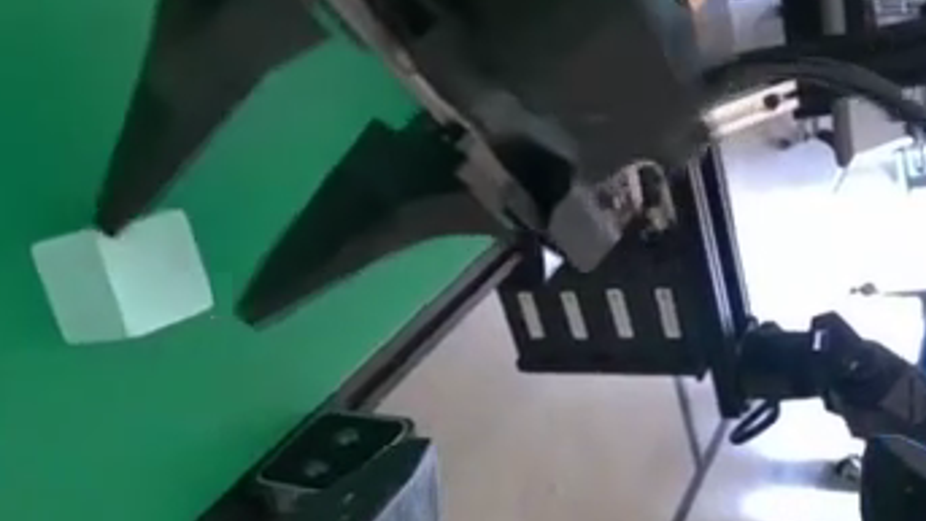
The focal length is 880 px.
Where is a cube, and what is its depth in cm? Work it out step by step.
Location: (125, 282)
Edge pixels: (46, 301), (200, 259)
Apparent size = sqrt((200 - 46)^2 + (301 - 259)^2) = 160 px
Actual size ≈ 4.2 cm
Distance from the camera = focal length * actual size / apparent size = 880 * 4.2 / 160 = 23.1 cm
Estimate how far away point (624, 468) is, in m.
2.502
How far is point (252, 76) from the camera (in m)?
0.201
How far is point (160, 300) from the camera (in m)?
0.240
